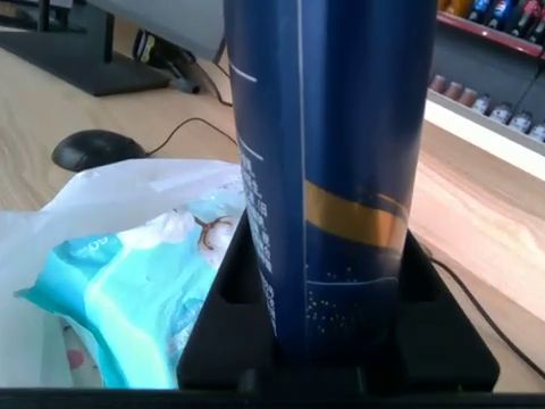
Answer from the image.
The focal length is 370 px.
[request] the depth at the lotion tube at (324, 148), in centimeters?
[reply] Somewhere near 5.2 cm.
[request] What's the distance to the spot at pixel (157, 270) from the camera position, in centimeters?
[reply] Its depth is about 20.2 cm.
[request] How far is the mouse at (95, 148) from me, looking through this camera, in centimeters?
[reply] I'd estimate 39.8 cm.
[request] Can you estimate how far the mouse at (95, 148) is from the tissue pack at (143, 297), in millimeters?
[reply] Estimated: 262 mm.
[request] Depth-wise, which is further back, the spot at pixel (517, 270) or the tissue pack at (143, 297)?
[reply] Probably the spot at pixel (517, 270).
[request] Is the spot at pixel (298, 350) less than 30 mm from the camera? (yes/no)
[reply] No
